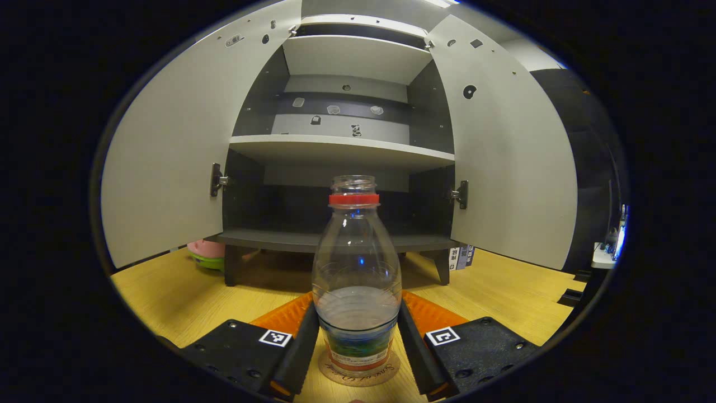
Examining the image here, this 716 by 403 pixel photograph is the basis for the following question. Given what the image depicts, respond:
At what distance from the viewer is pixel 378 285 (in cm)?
8.9

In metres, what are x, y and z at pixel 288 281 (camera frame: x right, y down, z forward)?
(-0.159, 0.204, 0.360)

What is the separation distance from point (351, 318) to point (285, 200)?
507 millimetres

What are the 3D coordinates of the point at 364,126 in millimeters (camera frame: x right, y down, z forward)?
(25, -311, 572)

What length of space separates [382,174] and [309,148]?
11.39 inches

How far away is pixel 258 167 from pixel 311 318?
48.2cm

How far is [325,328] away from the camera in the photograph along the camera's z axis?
0.308 feet

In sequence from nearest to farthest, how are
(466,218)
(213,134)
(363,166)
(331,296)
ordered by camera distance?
(331,296), (213,134), (466,218), (363,166)

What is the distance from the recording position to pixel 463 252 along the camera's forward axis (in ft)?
1.510

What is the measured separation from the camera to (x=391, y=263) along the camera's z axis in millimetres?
97

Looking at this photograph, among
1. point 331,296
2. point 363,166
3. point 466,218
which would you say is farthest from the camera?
point 363,166

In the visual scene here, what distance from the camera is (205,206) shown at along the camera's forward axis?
0.204 meters

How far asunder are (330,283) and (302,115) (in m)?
0.625

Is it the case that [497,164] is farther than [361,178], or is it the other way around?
[497,164]

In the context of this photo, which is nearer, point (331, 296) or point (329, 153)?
point (331, 296)

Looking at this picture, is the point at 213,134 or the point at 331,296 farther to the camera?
the point at 213,134

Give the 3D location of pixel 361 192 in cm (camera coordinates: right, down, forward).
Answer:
(0.2, -0.8, 9.9)

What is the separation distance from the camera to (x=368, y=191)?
10.1 centimetres

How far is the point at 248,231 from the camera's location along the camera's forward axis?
304 mm

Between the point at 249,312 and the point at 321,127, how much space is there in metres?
0.616

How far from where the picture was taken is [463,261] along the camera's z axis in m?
0.464

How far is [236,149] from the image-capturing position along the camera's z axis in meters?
0.285

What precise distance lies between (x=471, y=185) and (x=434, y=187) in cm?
13.7
